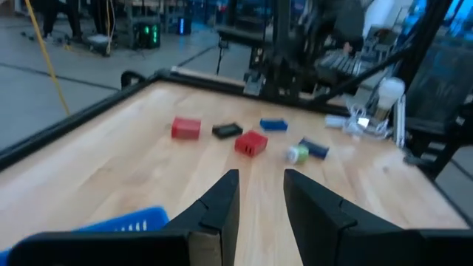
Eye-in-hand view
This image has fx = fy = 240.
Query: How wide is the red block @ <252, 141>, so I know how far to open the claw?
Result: Probably around 5.6 centimetres.
